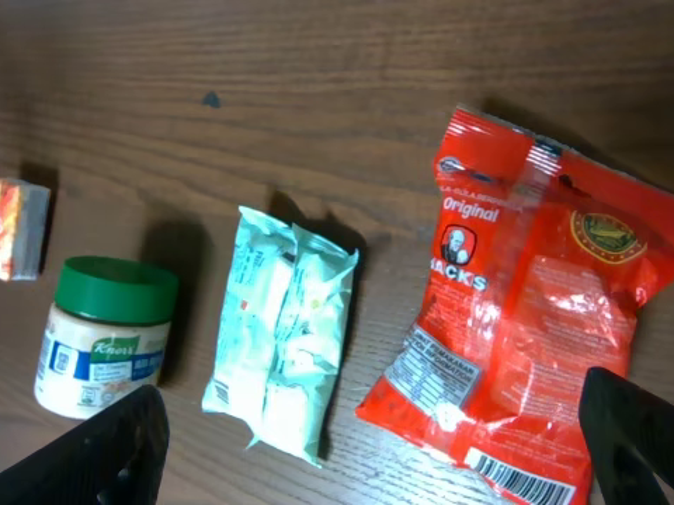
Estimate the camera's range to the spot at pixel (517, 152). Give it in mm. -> 194
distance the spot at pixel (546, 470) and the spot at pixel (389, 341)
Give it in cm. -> 9.4
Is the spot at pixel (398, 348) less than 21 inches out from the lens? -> Yes
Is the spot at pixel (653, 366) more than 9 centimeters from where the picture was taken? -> Yes
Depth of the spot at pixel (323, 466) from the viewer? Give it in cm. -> 25.6
